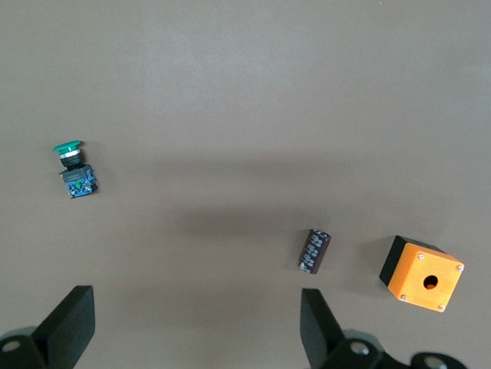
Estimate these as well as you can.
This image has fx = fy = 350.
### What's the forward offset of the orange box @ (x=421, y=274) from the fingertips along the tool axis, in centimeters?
31.4 cm

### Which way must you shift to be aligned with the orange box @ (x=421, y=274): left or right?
right

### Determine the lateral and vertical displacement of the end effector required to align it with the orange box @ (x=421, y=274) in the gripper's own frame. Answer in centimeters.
right by 29.1 cm, then down by 12.7 cm

